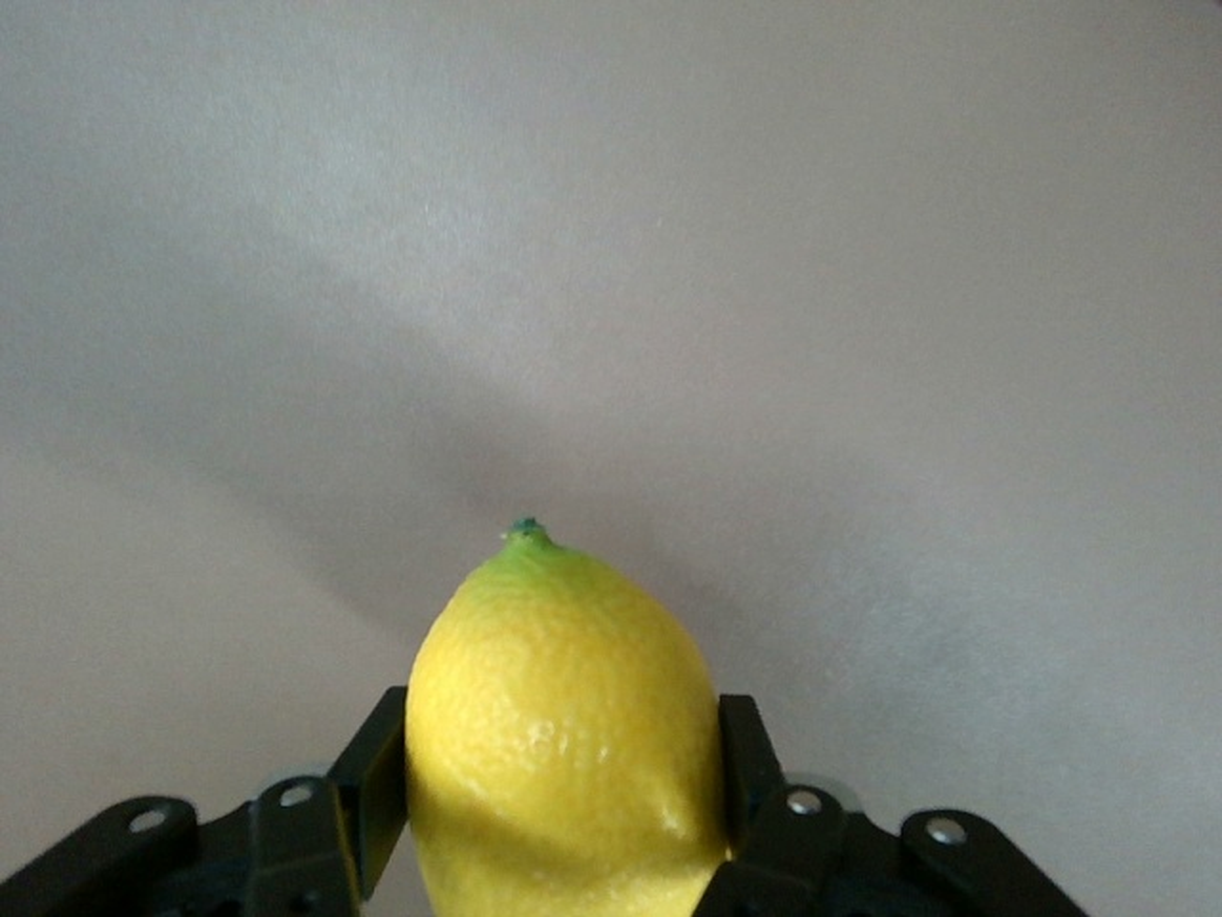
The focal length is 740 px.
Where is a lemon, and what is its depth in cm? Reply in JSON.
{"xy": [566, 746], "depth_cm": 12.1}
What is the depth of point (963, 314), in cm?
24.3
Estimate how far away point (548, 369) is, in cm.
23.7
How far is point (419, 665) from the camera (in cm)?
14.2
